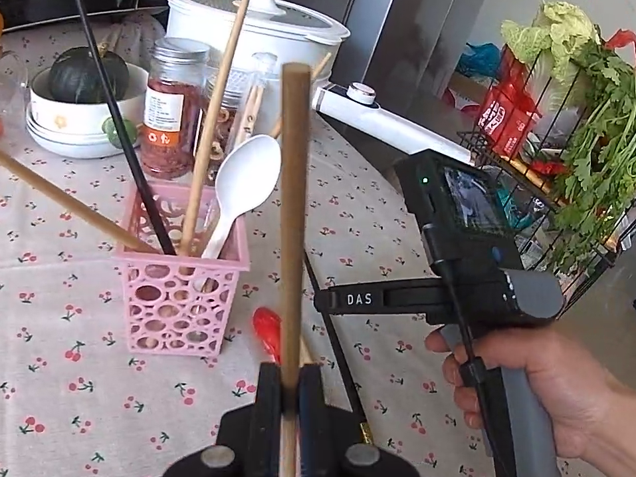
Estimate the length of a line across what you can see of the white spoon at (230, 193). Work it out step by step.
Real size ≈ 3.0 cm
Edges: (214, 183), (254, 208)
Apparent size = sqrt((254 - 214)^2 + (208 - 183)^2) = 47 px
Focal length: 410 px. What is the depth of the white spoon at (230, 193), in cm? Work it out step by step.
Distance from the camera = focal length * real size / apparent size = 410 * 3.0 / 47 = 26.2 cm
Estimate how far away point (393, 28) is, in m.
0.627
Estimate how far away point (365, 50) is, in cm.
62.3
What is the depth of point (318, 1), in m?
0.617
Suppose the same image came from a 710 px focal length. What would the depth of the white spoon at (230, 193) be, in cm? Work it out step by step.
Distance from the camera = focal length * real size / apparent size = 710 * 3.0 / 47 = 45.3 cm
